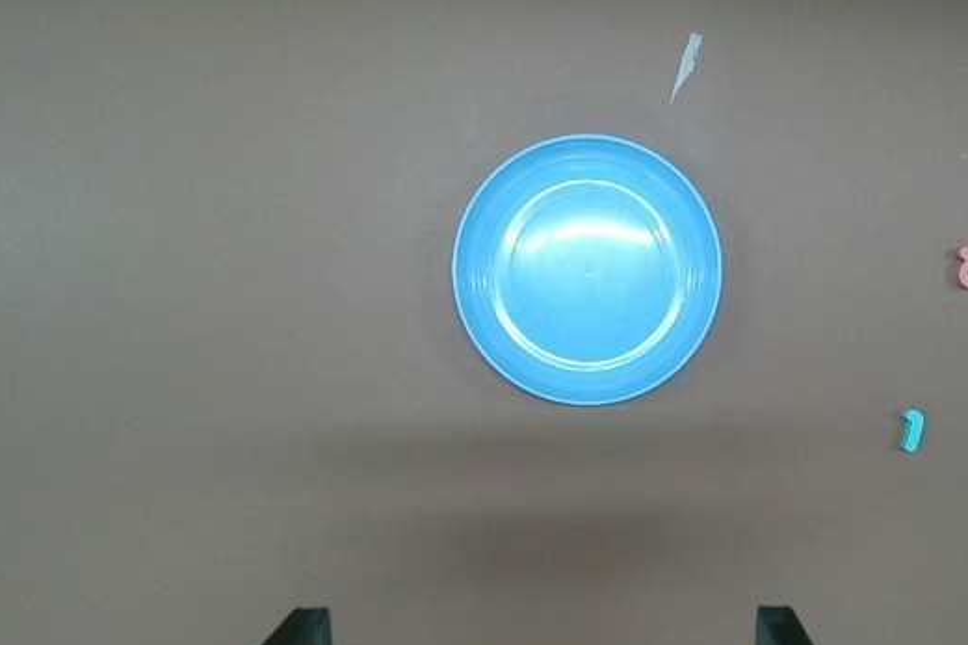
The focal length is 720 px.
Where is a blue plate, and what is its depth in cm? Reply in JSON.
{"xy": [588, 250], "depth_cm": 54.6}
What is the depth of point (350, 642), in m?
0.565
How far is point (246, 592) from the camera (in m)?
0.559
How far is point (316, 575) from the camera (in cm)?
56.0
